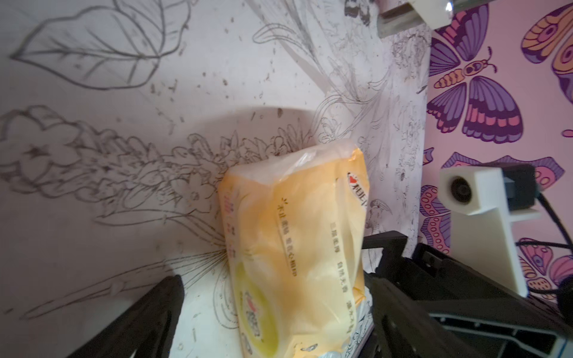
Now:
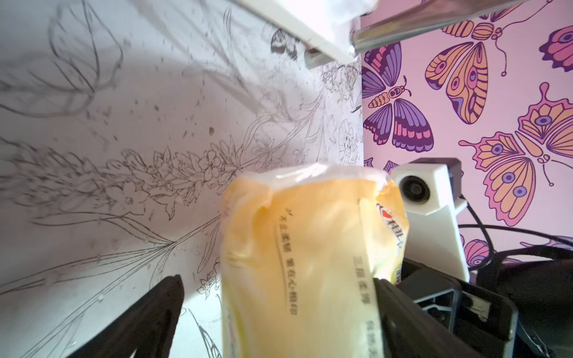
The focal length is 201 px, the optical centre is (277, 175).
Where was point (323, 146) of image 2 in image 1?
[387, 133]
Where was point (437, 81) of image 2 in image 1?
[539, 52]
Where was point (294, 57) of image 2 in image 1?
[366, 22]
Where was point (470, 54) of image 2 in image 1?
out of view
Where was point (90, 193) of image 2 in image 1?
[155, 187]
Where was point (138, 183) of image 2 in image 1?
[204, 175]
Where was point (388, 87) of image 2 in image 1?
[463, 62]
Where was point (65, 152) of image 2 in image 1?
[128, 135]
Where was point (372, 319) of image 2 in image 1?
moved
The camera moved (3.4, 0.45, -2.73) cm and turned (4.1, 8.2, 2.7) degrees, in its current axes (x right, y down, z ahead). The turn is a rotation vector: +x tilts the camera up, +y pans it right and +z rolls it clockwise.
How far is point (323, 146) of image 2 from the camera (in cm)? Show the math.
Same point in image 1: (387, 133)
Lens distortion: small
Corrected for the turn = (387, 133) rotated by (-4.1, -8.2, -2.7) degrees = (349, 146)
Parallax in x = 349 − 323 = 26 px
Pixels from centre = 349 − 277 = 72 px
Depth = (focal length × move right − pixels from centre × move ahead) / parallax = (201 × 3.4 − 72 × (-2.73)) / 26 = (683.4 − (-196.56)) / 26 = 879.96 / 26 = 33.8 cm
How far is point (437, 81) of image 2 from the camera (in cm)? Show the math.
Same point in image 1: (539, 52)
Lens distortion: small, but non-square pixels can throw off triangulation
Depth ≈ 46.7 cm
